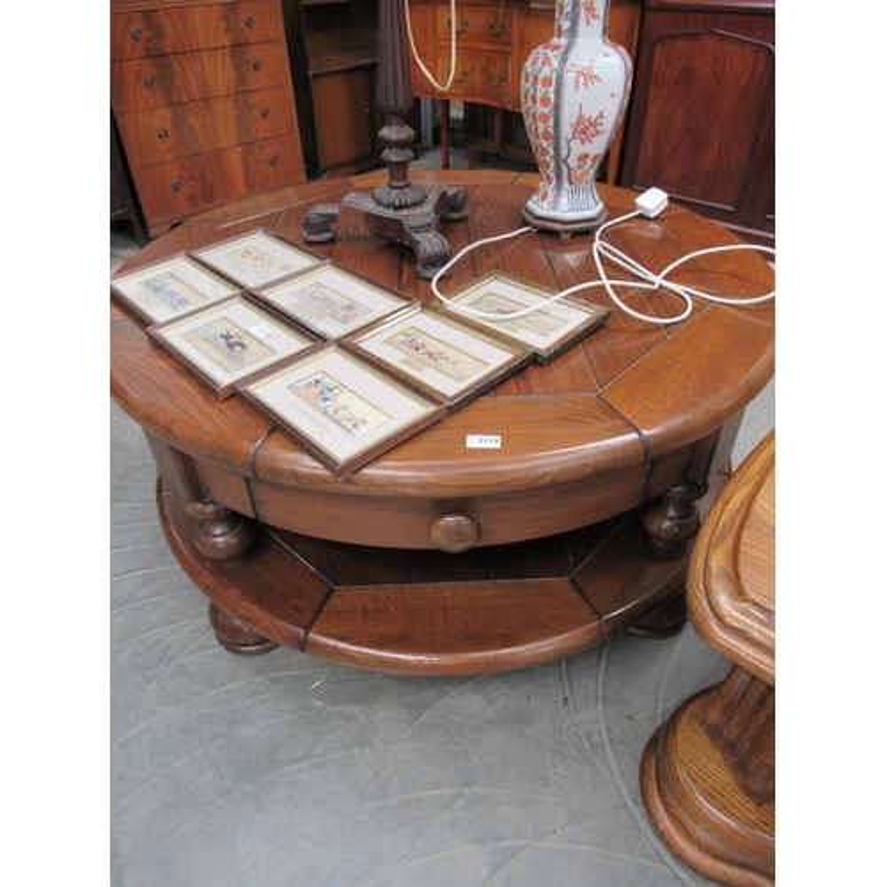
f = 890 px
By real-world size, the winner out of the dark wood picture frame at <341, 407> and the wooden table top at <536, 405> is the wooden table top.
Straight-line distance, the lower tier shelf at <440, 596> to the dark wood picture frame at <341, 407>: 0.44 meters.
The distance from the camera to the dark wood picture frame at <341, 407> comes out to 1.19 meters.
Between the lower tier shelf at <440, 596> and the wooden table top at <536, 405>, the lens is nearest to the wooden table top.
